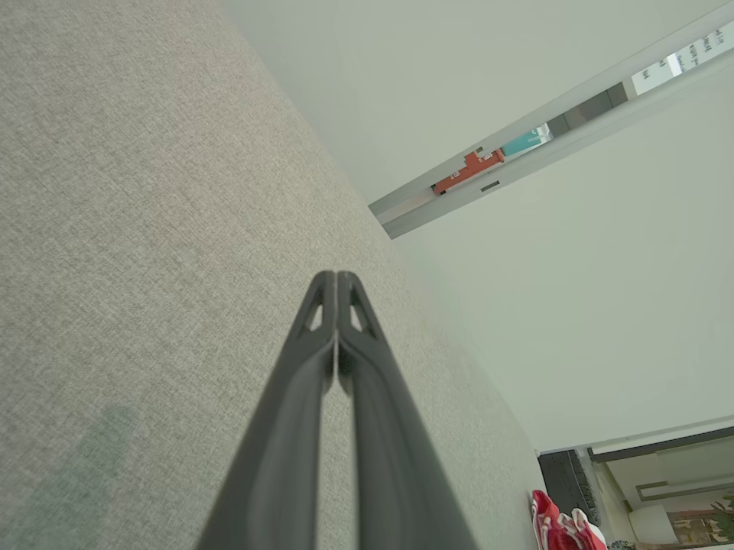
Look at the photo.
[request] what is distance of pixel (21, 400) to the camera
[m]
[reply] 0.114 meters
[request] Guess how far pixel (462, 415) is from the lens. [m]
[reply] 0.424 meters
[request] What's the depth of pixel (579, 260) in this frame (m)?
[reply] 0.821 meters
[request] Camera distance of pixel (197, 402) (m)?
[reply] 0.167 meters
[request] Please give distance of pixel (579, 260) from pixel (462, 415). [m]
[reply] 0.553 meters
[request] Work out how far pixel (686, 269) is from the camera's viewpoint. [m]
[reply] 0.810 meters
